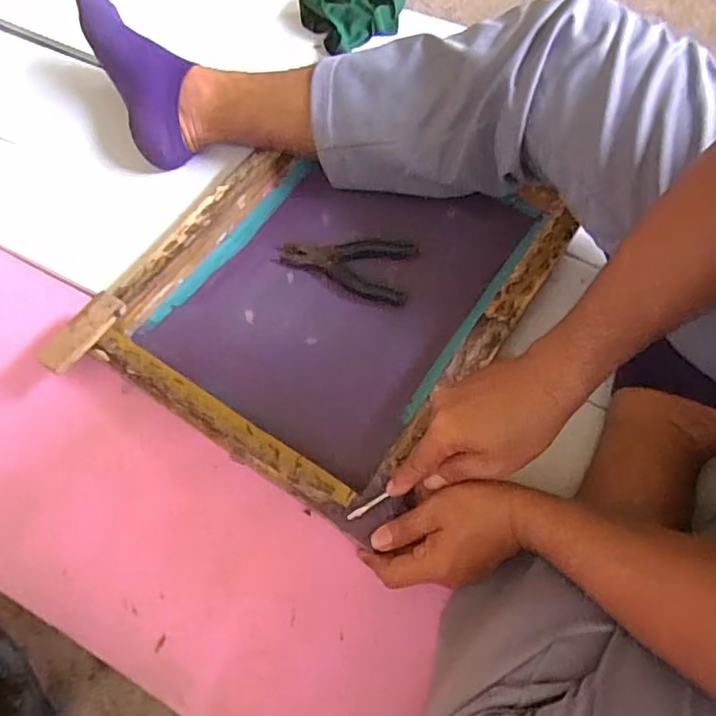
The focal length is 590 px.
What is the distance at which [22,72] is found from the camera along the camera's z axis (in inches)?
29.52

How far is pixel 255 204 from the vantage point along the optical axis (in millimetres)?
664

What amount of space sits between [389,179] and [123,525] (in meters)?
0.434

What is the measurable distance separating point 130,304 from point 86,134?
0.259m

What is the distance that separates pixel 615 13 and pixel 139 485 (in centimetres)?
57.8

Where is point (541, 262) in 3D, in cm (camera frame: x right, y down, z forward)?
(18.6, -9.7, 60.1)

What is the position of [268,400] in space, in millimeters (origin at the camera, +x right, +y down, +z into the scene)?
(-88, 42, 583)

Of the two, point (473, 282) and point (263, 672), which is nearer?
point (263, 672)

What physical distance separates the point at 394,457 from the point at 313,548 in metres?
0.107

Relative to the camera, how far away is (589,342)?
0.403 metres

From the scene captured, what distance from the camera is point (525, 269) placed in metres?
0.597

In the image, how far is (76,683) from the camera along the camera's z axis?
1.629ft

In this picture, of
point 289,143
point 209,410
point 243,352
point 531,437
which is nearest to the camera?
point 531,437

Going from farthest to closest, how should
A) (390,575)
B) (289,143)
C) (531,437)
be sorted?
(289,143)
(390,575)
(531,437)

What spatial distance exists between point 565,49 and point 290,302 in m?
0.342

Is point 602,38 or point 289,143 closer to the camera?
point 602,38

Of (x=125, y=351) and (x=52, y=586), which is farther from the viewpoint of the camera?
(x=125, y=351)

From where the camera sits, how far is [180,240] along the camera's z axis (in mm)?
626

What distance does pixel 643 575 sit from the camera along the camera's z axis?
14.41 inches

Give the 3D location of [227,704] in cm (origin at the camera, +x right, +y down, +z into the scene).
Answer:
(-10.4, 27.5, 47.0)

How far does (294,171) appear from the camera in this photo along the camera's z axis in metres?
0.677

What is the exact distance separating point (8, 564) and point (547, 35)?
0.640m

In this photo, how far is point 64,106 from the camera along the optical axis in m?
0.725
